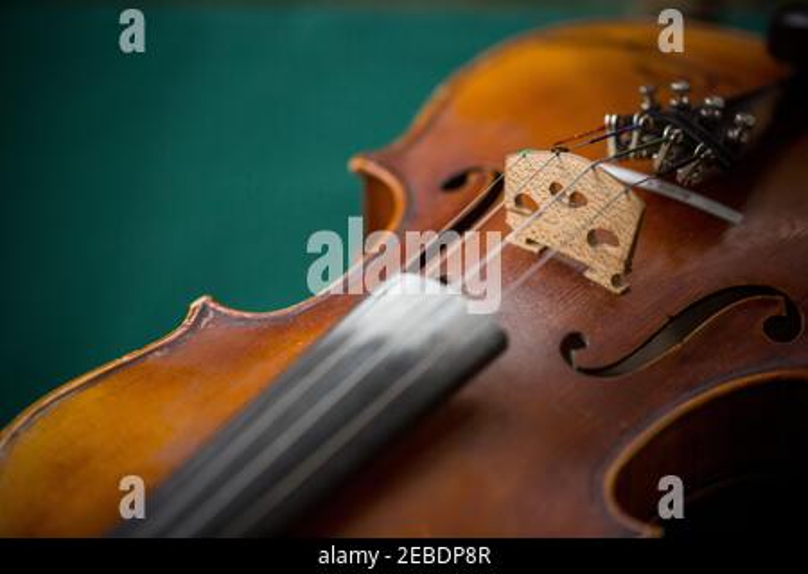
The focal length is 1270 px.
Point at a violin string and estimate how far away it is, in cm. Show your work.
Pixel: (273, 409)
Opposite edges: (180, 506), (611, 158)
Apparent size = sqrt((611 - 180)**2 + (506 - 158)**2) = 554 px
True size ~ 13.0 cm
Depth = focal length * true size / apparent size = 1270 * 13.0 / 554 = 29.8 cm
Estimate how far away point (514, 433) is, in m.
0.314
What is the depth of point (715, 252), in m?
0.366
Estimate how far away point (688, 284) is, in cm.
35.6
